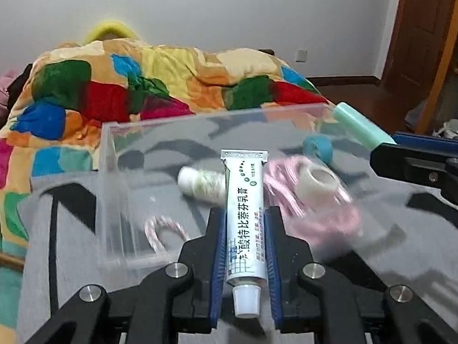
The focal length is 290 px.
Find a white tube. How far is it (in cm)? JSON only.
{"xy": [241, 182], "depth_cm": 13.0}
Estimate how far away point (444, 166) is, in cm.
10.7
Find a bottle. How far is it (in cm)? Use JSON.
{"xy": [361, 122], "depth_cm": 15.5}
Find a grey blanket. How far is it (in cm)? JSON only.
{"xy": [61, 215], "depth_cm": 23.6}
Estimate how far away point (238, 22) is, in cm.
171.0
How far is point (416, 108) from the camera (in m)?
1.778
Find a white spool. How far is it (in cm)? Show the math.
Position in the image: (200, 182)
Opposite edges: (199, 201), (204, 169)
Span in the image = √((204 - 199)² + (201 - 169)²) = 32 px
True span ≈ 3.1 cm
Distance from the camera = focal length × true span / span in the image = 290 × 3.1 / 32 = 28.1 cm
